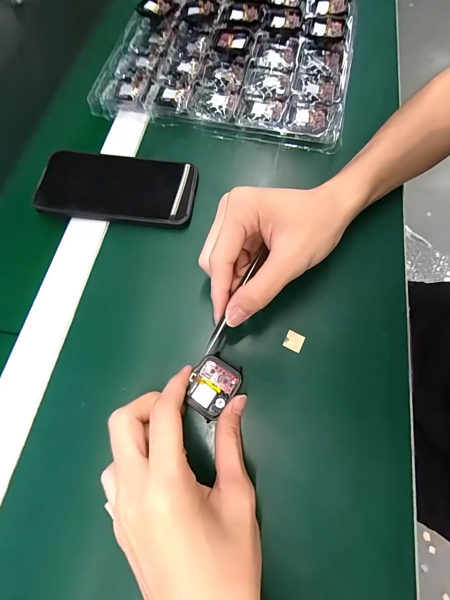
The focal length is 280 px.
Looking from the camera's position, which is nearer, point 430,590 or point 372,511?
point 372,511

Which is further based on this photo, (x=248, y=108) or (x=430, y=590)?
(x=430, y=590)

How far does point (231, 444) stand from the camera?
0.658 feet

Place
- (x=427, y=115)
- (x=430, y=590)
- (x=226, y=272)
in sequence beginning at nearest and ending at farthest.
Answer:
(x=226, y=272) → (x=427, y=115) → (x=430, y=590)

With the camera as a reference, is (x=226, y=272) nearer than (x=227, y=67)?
Yes

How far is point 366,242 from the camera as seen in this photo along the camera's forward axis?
0.266 meters

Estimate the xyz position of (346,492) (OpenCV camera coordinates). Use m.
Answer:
(0.103, 0.162, 0.242)

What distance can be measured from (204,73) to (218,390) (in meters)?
0.359

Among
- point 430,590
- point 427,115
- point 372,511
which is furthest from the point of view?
point 430,590

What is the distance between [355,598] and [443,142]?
1.267 feet

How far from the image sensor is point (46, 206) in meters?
0.280

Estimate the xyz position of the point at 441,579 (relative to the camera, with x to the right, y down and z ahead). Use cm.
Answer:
(58.9, 75.8, 78.1)

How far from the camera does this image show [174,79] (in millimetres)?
326

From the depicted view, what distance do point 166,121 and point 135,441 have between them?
12.82 inches

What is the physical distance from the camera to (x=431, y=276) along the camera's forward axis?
100.0 cm

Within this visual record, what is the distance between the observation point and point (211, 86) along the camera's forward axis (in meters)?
0.319

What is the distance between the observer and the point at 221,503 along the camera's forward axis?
0.172m

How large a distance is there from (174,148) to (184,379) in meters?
0.264

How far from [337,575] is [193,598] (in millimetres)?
127

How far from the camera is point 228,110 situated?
310 mm

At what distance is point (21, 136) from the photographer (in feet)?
4.672

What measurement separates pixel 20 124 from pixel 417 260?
189.0 centimetres

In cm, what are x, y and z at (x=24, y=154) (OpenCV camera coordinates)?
(-111.5, -81.3, 154.8)
